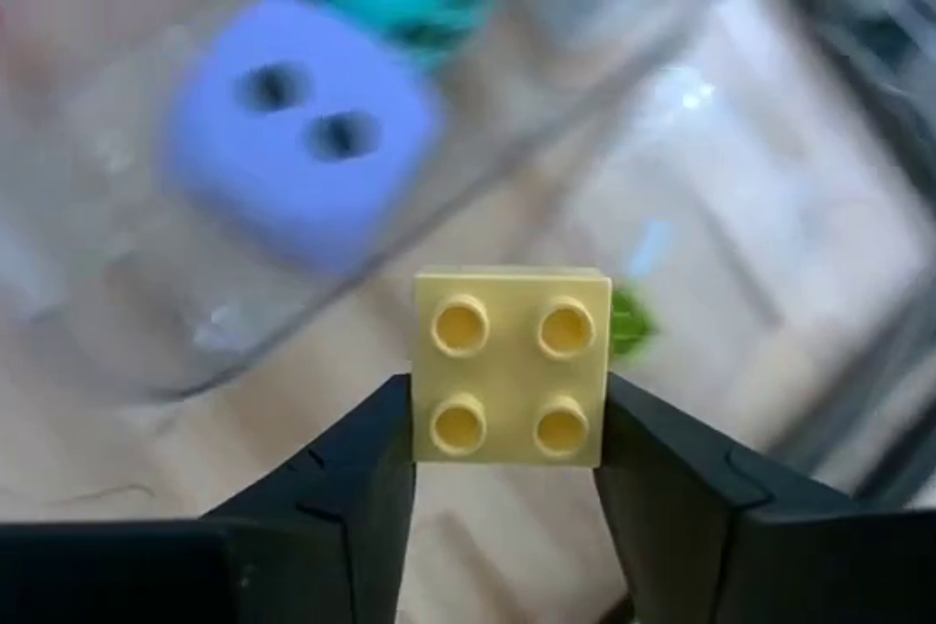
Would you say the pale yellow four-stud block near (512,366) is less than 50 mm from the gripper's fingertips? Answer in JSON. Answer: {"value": true}
